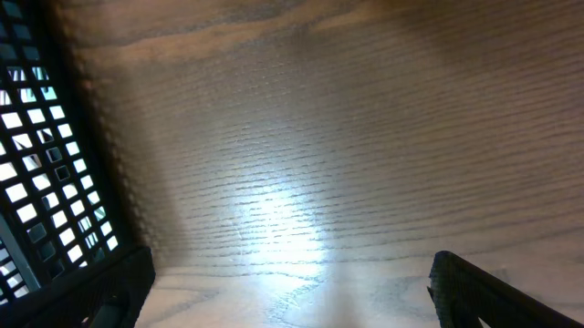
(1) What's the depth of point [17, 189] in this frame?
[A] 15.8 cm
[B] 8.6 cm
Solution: [A]
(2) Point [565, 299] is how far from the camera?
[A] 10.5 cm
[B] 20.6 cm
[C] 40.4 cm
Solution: [B]
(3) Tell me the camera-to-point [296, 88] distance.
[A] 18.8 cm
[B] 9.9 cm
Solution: [A]
